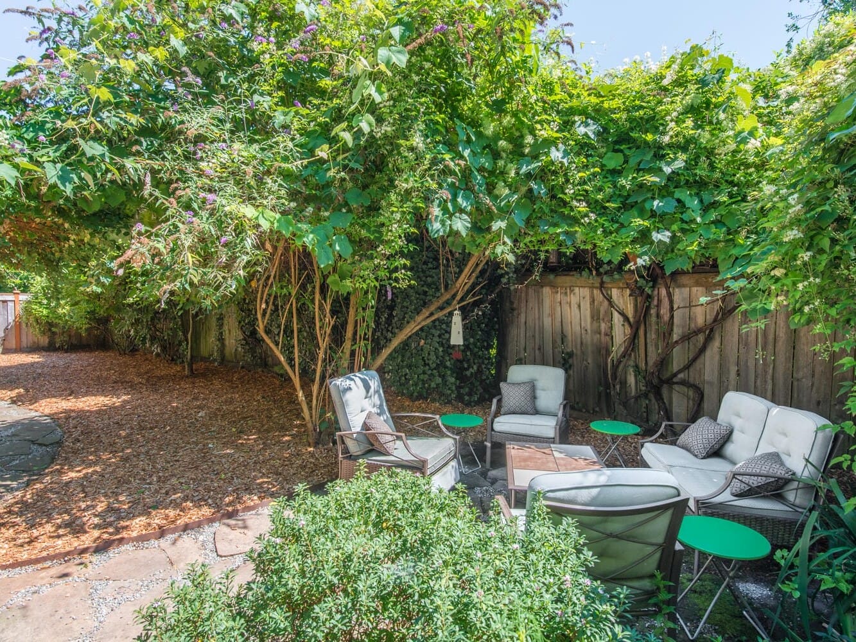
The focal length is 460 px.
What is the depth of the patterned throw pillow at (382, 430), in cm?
338.3
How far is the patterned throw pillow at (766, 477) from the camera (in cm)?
261.3
